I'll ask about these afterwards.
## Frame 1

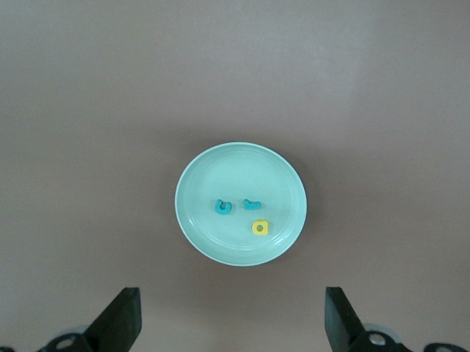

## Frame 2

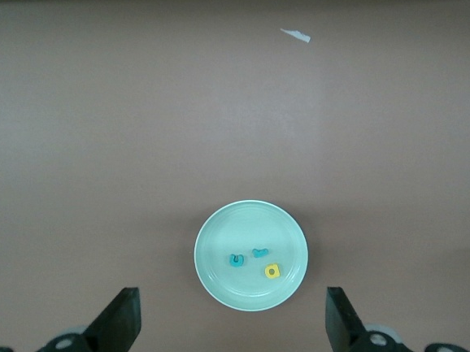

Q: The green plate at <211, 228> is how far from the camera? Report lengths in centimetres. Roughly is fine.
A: Maybe 56 centimetres.
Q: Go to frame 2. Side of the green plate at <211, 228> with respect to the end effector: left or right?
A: From what I can see, left.
